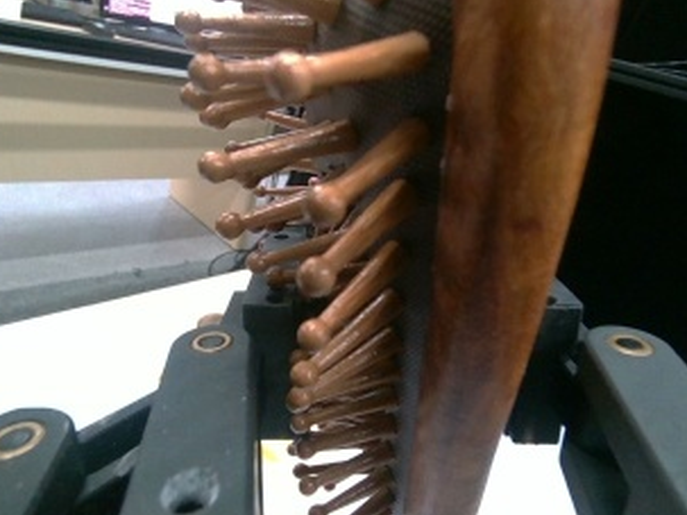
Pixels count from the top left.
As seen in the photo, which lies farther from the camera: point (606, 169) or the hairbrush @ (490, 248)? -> That's point (606, 169).
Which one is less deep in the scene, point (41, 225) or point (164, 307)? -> Point (164, 307) is closest.
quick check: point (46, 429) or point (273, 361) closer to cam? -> Going with point (46, 429).
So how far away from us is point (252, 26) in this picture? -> That's 76 mm.
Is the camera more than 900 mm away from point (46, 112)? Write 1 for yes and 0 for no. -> 1
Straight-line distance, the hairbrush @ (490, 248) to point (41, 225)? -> Best guess: 2073 mm.
